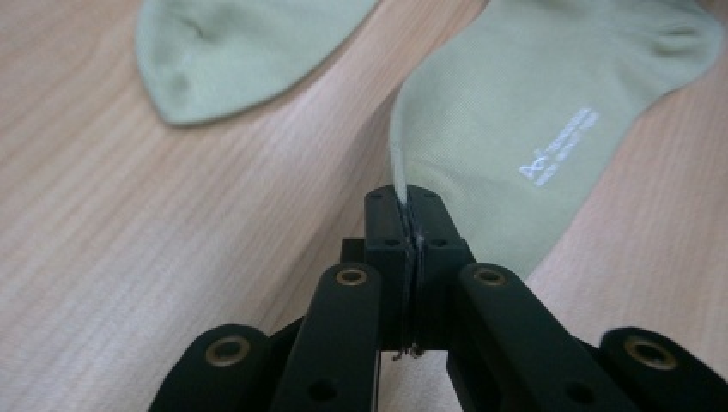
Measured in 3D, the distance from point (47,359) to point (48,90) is 9.3 cm.
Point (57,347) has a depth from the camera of 10.8 cm.
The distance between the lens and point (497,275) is 7.4 cm.
